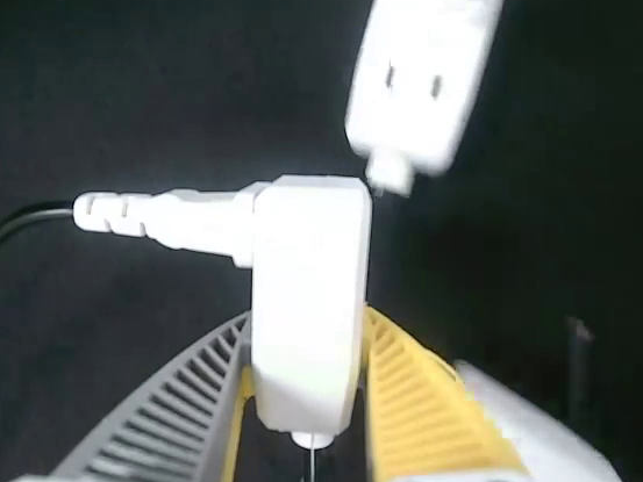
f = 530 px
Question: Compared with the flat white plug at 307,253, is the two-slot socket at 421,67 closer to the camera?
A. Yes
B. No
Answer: B

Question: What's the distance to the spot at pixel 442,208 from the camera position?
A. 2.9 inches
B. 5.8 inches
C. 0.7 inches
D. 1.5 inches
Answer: B

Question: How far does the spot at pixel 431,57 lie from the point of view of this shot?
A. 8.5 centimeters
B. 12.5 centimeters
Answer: B

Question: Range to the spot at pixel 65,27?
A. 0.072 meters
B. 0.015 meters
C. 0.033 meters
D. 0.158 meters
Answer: D

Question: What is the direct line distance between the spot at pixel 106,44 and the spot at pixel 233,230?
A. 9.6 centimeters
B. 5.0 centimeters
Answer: A

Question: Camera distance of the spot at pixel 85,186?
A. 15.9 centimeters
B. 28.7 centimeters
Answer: A

